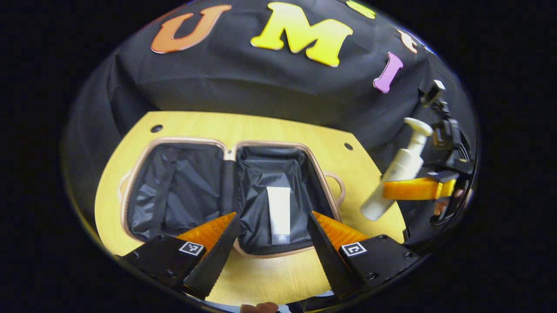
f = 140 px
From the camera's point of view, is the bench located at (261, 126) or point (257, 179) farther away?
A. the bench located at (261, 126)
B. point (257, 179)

A. the bench located at (261, 126)

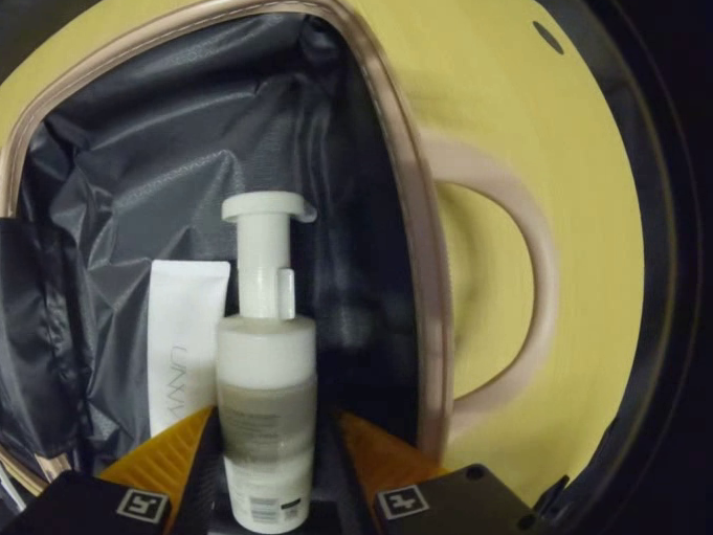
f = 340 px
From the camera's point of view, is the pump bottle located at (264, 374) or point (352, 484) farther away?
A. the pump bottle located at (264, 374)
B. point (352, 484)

A. the pump bottle located at (264, 374)

